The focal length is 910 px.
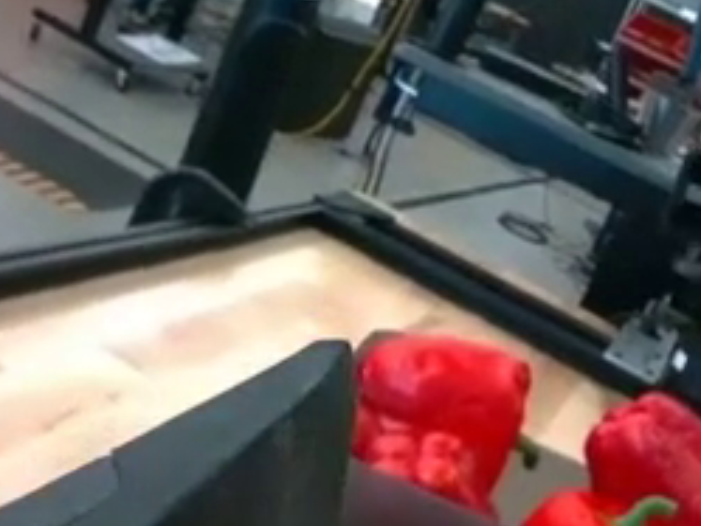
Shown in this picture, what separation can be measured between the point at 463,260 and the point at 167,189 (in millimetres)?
287

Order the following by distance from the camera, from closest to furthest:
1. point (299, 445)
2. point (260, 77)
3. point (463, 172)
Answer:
point (299, 445)
point (260, 77)
point (463, 172)

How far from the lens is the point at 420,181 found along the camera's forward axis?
15.832 feet

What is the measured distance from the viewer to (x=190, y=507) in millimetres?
74

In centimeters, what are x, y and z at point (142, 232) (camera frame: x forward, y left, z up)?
(64.2, 13.1, 2.1)

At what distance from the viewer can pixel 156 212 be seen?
722 mm

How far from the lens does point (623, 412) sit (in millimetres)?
417

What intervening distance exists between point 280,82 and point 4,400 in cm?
130.5

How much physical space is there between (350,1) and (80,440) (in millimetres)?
4501

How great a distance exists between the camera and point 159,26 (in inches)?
182.89

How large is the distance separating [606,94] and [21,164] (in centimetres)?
241.4

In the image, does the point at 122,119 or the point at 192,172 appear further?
the point at 122,119

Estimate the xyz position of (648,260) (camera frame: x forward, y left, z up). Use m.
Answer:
(1.035, -0.351, 0.002)

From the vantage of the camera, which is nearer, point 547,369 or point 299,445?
point 299,445

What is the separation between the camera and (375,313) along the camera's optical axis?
70.7 cm

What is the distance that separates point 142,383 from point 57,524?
0.443 m

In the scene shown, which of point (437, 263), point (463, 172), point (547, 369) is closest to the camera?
point (547, 369)

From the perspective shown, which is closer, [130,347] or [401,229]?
[130,347]

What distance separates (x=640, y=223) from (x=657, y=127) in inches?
8.24

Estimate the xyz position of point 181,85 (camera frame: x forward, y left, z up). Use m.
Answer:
(4.567, 0.769, 0.847)

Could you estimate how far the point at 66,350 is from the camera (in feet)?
1.680

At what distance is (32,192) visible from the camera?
302.7 centimetres

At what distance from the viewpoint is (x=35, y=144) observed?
3391mm
